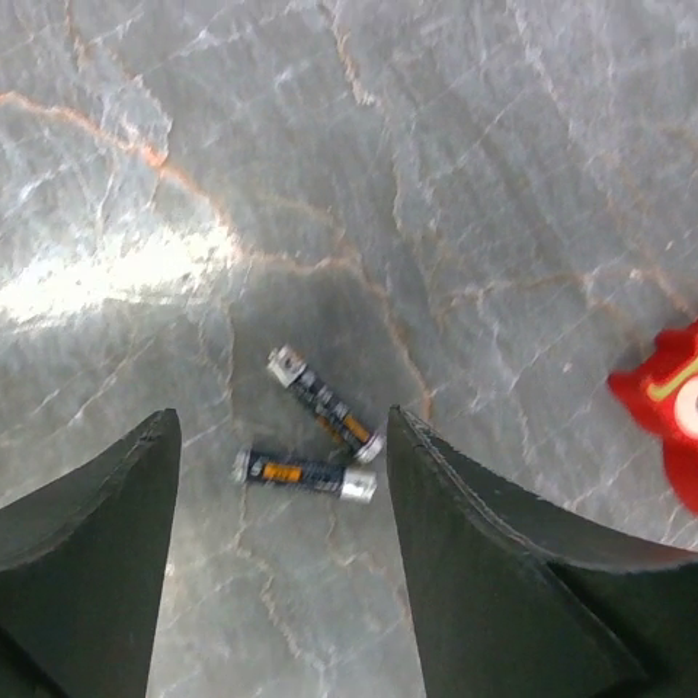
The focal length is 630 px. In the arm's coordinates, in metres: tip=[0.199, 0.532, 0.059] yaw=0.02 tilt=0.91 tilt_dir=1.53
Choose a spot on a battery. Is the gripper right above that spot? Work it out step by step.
Battery: at (288, 367)
Where the gripper would land: (272, 410)
Offset right in the image ≈ 0.005 m
Offset up in the image ≈ 0.013 m
Image right, in the arm's axes = (cos(yaw), sin(yaw)) = (cos(0.02), sin(0.02)) = (1.000, 0.020)
Image up, in the arm's axes = (-sin(yaw), cos(yaw)) = (-0.020, 1.000)
Move = offset right × image right + offset up × image up = 0.005 × (1.000, 0.020) + 0.013 × (-0.020, 1.000) = (0.005, 0.013) m
Goal = tip + move = (0.199, 0.532) + (0.005, 0.013) = (0.204, 0.545) m
Distance to move = √(0.005² + 0.013²) = 0.014 m
Lined up (within 0.02 m)? 0.014 < 0.02, so yes
